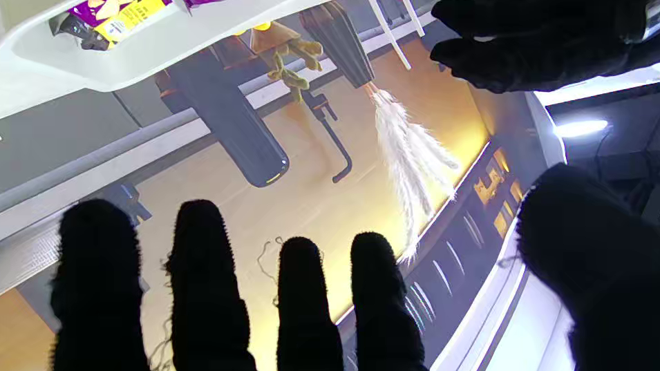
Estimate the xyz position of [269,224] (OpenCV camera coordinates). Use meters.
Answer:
(-0.092, 0.059, 0.562)

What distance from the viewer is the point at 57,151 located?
42.9 centimetres

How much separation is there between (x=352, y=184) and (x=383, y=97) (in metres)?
0.237

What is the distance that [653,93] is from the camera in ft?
12.510

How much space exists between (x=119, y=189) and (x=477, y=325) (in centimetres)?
72.6

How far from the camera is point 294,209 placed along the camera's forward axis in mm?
595

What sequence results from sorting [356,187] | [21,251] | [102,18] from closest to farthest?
1. [102,18]
2. [21,251]
3. [356,187]

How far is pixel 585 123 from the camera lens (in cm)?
414.1

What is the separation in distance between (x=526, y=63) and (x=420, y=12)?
87.9 cm

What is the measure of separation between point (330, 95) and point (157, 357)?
0.512m

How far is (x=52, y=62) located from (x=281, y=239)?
14.79 inches

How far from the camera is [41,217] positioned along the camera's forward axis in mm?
399

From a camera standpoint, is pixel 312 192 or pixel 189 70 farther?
pixel 312 192

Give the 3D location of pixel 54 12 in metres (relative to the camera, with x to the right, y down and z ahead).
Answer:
(-0.135, -0.085, 0.183)

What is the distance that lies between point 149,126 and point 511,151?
3.255ft

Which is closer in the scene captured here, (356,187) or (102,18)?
(102,18)

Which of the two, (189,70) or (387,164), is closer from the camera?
(189,70)

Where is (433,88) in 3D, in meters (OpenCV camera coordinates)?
(0.254, -0.238, 0.960)

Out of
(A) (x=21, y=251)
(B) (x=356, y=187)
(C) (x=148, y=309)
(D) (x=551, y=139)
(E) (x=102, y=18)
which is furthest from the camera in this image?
(D) (x=551, y=139)

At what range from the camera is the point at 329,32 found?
30.18 inches

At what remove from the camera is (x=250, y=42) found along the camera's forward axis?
25.15 inches

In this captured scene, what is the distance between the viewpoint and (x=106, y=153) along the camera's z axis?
45.8 centimetres

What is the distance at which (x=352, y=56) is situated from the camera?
31.13 inches
